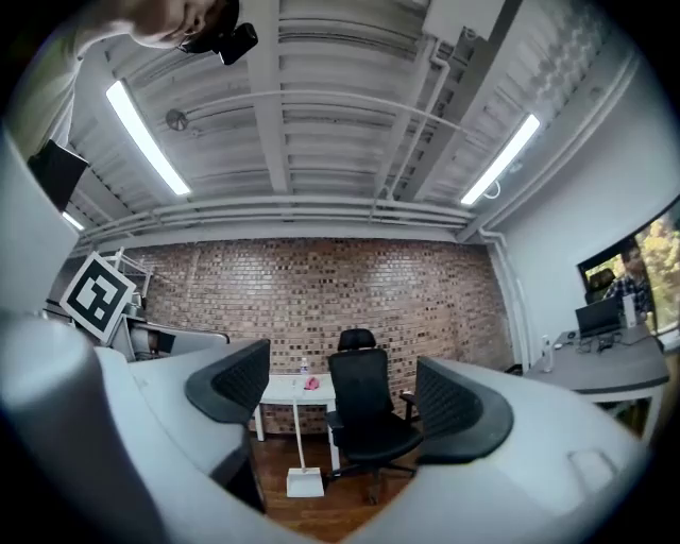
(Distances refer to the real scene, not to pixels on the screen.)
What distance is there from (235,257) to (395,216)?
2040mm

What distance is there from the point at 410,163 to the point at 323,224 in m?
1.331

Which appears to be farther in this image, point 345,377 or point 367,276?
point 367,276

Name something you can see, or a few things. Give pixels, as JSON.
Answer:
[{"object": "dustpan", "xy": [305, 486]}]

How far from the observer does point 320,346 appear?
1518 millimetres

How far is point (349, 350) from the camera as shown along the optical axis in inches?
50.27

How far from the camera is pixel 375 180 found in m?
1.793

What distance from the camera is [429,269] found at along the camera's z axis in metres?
2.023

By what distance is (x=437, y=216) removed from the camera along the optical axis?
192.3cm

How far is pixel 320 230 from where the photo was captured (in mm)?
2041

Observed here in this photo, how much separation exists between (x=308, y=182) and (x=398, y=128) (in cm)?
118.4

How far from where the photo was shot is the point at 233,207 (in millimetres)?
1711

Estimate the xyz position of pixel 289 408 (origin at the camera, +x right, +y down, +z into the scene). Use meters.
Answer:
(-0.517, 1.389, 1.234)

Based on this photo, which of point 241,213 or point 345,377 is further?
point 241,213

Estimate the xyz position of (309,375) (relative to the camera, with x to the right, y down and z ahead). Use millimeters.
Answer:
(-315, 1053, 1373)

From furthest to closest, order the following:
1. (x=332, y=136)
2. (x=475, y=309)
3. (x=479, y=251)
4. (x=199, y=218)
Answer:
(x=479, y=251) > (x=475, y=309) > (x=199, y=218) > (x=332, y=136)

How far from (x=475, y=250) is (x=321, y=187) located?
2726mm

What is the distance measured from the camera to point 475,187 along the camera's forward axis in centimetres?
122.7
